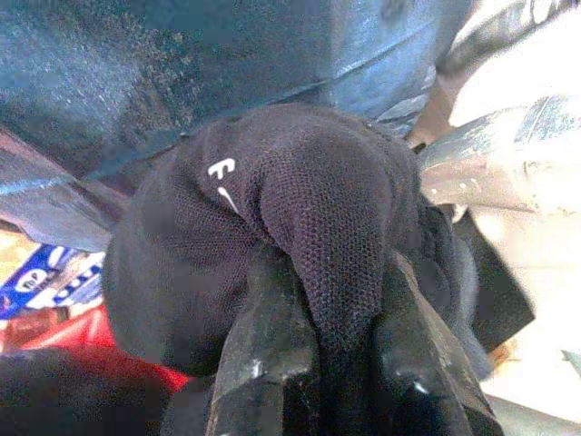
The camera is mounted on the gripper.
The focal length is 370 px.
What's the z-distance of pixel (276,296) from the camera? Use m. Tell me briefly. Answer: Approximately 0.066 m.
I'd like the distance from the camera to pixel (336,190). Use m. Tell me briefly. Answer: 0.070 m, roughly.
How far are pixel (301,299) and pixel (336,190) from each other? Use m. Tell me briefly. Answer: They're about 0.021 m apart.
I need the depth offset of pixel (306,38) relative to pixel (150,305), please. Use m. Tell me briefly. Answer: Pixel (306,38) sits 0.103 m further back.
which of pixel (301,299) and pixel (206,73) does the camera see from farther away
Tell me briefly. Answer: That would be pixel (206,73).
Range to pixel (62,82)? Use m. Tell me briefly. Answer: 0.186 m from the camera.
